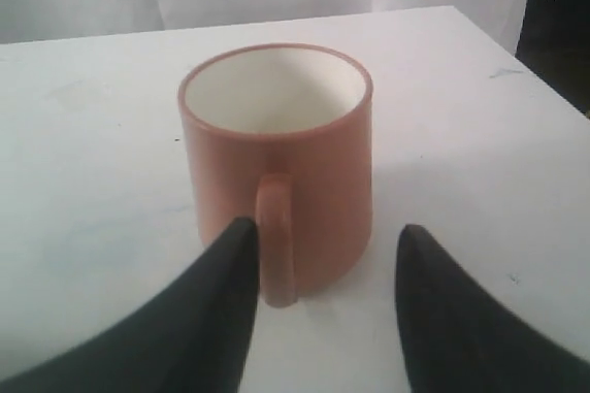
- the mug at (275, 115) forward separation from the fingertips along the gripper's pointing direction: 14.4 centimeters
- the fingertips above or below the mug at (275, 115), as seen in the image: below
